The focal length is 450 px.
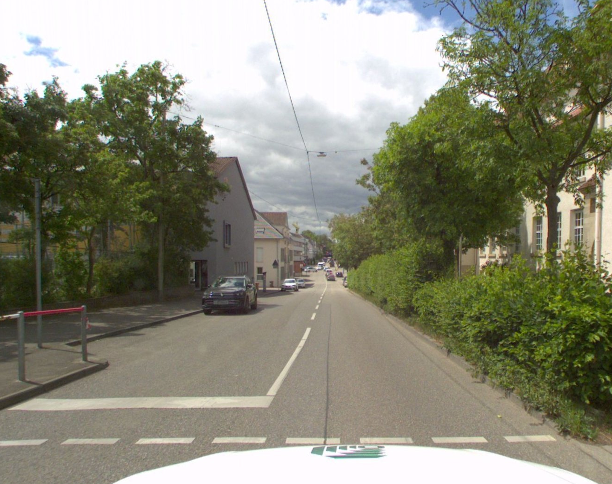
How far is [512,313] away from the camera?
563 centimetres

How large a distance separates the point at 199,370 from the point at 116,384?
1258 mm

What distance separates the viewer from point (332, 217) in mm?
54400

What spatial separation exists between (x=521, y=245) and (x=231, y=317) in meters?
23.8

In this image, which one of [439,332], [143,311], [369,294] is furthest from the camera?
[369,294]

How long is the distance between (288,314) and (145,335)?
22.0 ft

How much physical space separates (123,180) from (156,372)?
59.6ft

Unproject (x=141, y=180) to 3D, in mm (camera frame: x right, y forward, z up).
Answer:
(-8332, 24215, 3023)

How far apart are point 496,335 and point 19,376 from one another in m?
6.89

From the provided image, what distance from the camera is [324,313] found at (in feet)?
59.5

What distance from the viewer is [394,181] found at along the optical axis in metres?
12.2

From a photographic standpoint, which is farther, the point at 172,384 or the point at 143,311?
the point at 143,311

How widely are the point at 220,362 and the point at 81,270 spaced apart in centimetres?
1510

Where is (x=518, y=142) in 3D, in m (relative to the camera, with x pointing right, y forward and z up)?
(2.88, 5.96, 1.31)

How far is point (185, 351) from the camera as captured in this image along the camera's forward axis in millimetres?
9384

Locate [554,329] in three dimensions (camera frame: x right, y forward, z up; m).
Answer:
(2.62, 4.49, -0.90)

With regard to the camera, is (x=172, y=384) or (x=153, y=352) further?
(x=153, y=352)

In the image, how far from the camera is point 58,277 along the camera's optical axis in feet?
60.5

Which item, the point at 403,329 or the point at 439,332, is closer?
the point at 439,332

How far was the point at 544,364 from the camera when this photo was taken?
15.2 ft

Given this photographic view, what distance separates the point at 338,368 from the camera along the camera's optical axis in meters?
7.31

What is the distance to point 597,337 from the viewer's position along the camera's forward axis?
4105 millimetres

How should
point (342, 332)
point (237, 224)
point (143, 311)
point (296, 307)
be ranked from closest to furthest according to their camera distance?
1. point (342, 332)
2. point (143, 311)
3. point (296, 307)
4. point (237, 224)
